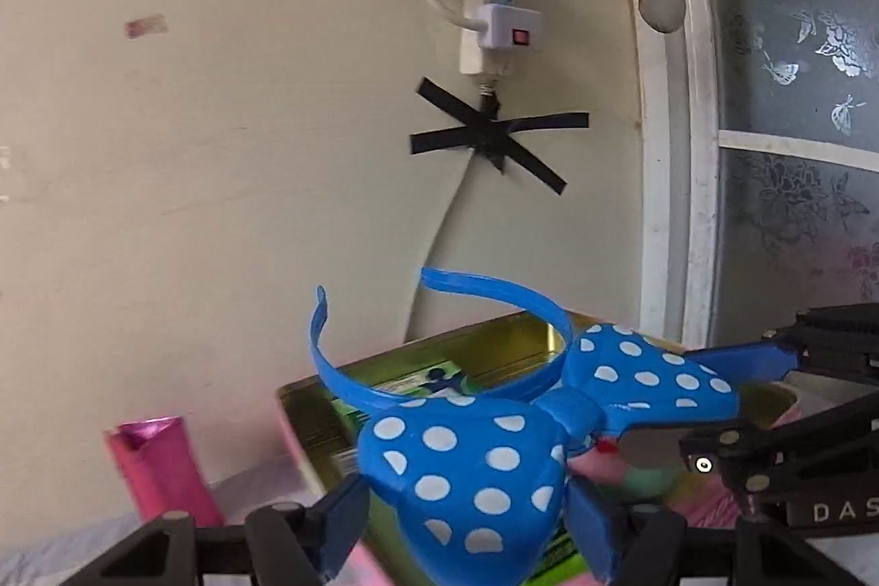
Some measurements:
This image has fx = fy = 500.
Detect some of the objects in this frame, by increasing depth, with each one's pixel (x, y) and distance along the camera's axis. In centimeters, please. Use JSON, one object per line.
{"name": "shiny pink bag", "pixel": [156, 462], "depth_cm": 26.1}
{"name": "white plug", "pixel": [507, 27], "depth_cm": 35.4}

